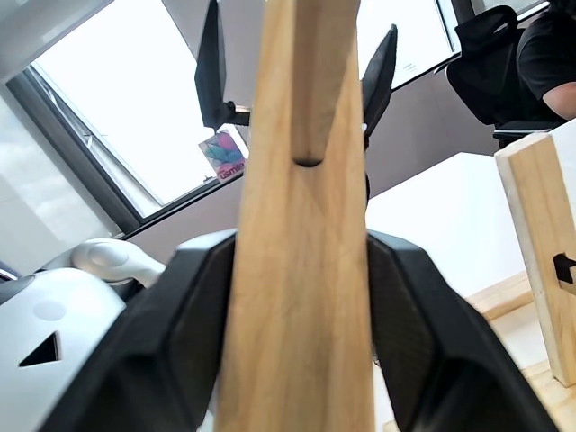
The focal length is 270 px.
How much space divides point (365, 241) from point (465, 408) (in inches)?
1.80

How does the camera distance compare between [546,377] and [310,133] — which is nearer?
[310,133]

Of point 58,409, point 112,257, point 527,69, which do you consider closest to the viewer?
point 58,409

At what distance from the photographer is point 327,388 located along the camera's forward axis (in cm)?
7.3

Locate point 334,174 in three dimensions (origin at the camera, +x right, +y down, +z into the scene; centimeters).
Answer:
(1.4, -1.8, 8.9)

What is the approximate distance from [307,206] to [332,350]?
42 millimetres

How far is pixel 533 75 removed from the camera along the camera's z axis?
2.861 ft

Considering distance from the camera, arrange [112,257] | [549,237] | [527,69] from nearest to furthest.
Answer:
1. [549,237]
2. [112,257]
3. [527,69]

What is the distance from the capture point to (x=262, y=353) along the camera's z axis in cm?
7.3

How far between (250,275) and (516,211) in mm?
243

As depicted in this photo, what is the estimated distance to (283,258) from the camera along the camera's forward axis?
0.080m

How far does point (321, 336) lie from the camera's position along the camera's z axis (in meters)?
0.076

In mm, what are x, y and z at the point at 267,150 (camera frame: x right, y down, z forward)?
(-8, -25, 89)

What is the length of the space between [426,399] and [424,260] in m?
0.030

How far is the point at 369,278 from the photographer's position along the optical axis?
0.083 meters

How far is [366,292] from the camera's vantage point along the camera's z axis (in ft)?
0.264

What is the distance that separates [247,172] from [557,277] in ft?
0.874

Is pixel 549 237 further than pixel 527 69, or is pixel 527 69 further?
pixel 527 69

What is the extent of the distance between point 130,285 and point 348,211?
0.923 feet

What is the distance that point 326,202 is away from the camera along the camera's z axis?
0.283ft

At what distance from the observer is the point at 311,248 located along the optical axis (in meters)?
0.082

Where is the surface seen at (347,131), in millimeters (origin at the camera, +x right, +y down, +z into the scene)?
(19, -33, 94)

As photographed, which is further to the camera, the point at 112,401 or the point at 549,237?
the point at 549,237
